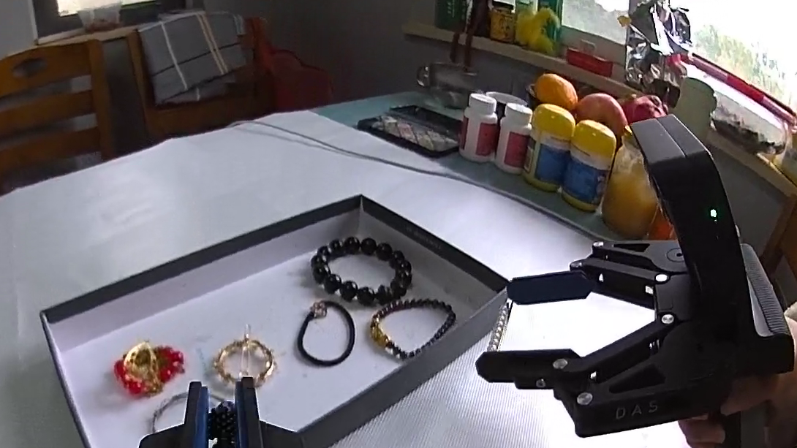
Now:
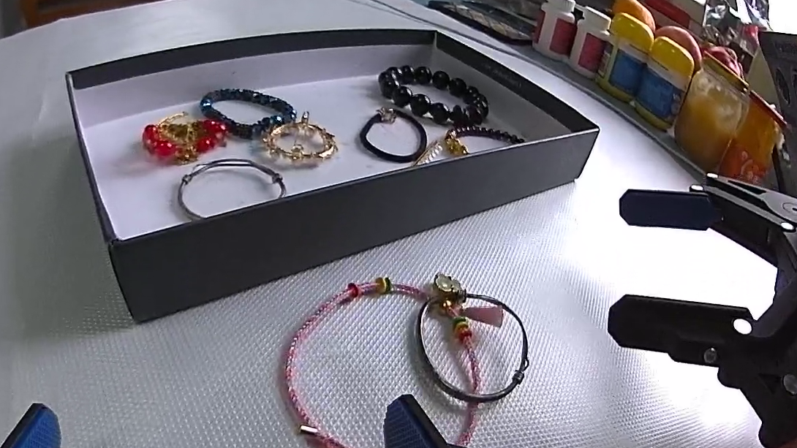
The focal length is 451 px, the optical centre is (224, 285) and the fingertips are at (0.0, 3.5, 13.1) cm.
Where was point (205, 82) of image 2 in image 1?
[161, 298]
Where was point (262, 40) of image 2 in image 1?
[206, 251]
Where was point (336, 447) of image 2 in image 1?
out of view
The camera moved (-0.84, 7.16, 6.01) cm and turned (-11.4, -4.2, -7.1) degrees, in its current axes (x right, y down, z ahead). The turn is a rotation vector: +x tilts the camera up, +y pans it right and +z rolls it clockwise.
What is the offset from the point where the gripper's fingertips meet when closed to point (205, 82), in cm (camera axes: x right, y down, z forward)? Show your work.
Same point in image 1: (161, 298)
Lens distortion: too large to triangulate
Depth by eye ~ 27.4 cm
Right of the camera ~ -1.2 cm
Down from the camera ~ -13.3 cm
Offset = (right, down, depth) - fingertips = (-1.2, -13.3, 27.4) - (0.0, 3.5, 13.1) = (-1.2, -16.8, 14.3) cm
Is that point where the fingertips would close? no
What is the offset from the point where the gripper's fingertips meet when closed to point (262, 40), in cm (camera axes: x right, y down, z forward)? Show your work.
Same point in image 1: (206, 251)
Lens distortion: too large to triangulate
Depth by eye ~ 26.8 cm
Right of the camera ~ 2.6 cm
Down from the camera ~ -16.3 cm
Offset = (right, down, depth) - fingertips = (2.6, -16.3, 26.8) - (0.0, 3.5, 13.1) = (2.6, -19.8, 13.7) cm
Is that point where the fingertips would close? no
